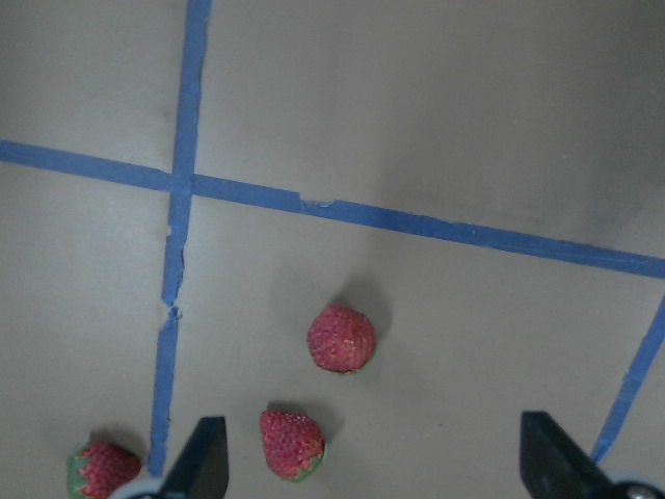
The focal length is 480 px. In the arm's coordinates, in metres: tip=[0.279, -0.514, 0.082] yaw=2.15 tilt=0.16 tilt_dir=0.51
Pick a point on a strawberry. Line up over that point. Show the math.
Strawberry: pixel (294, 444)
Where the gripper would land: (363, 347)
Error right in the image ≈ -0.034 m
Error up in the image ≈ -0.055 m
Image right, in the arm's axes = (cos(yaw), sin(yaw)) = (cos(2.15), sin(2.15)) = (-0.547, 0.837)
Image up, in the arm's axes = (-sin(yaw), cos(yaw)) = (-0.837, -0.547)
Move = error right * image right + error up * image up = -0.034 * (-0.547, 0.837) + (-0.055) * (-0.837, -0.547) = (0.065, 0.002) m
New position = tip + move = (0.279, -0.514) + (0.065, 0.002) = (0.344, -0.512) m
Distance to move = sqrt(0.065^2 + 0.002^2) = 0.065 m
Lined up before moving (within 0.02 m)? 0.065 >= 0.02, so no
